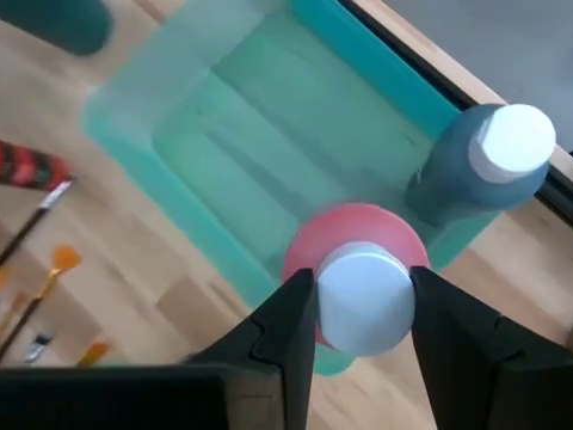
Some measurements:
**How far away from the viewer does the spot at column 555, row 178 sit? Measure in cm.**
I'd say 26.7cm.

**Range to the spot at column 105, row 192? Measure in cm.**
Roughly 35.3cm from the viewpoint.

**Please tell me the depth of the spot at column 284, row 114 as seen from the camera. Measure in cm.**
Depth: 32.7cm.

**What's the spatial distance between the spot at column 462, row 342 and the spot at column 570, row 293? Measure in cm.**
The distance is about 28.0cm.

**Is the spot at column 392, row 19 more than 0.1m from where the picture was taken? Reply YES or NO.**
YES

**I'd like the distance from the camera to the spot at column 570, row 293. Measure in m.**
0.272m from the camera.

